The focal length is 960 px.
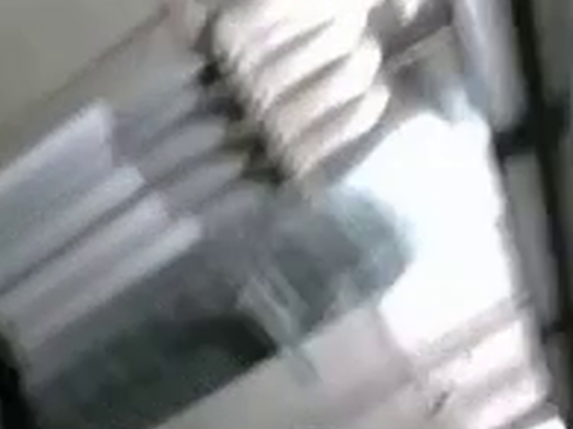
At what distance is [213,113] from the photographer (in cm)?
225.1

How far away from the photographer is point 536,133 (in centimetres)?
225.7

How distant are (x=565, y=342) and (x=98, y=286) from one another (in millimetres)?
1692

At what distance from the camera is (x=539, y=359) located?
141.23 inches

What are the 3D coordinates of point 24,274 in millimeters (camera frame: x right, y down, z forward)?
(-651, 146, 2321)

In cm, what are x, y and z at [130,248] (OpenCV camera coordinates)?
(-39.9, 8.4, 243.0)

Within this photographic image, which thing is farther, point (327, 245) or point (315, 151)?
point (327, 245)

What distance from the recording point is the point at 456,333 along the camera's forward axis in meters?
4.075

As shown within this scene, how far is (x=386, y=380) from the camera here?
4.152 metres

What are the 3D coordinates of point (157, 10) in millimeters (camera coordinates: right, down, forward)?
(-313, -483, 2314)

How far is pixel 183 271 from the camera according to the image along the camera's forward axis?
9.272 feet

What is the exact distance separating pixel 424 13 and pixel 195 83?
0.721 meters

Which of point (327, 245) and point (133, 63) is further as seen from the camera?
point (327, 245)

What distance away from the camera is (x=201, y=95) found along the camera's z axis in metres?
2.201

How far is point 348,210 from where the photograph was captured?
2.887 m

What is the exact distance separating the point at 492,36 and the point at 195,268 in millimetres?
1180

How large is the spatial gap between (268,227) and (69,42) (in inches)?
33.77

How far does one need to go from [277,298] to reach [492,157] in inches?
34.41

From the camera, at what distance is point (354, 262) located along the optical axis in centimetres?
302.8

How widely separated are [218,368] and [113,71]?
3.771ft

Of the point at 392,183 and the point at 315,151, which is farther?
the point at 392,183
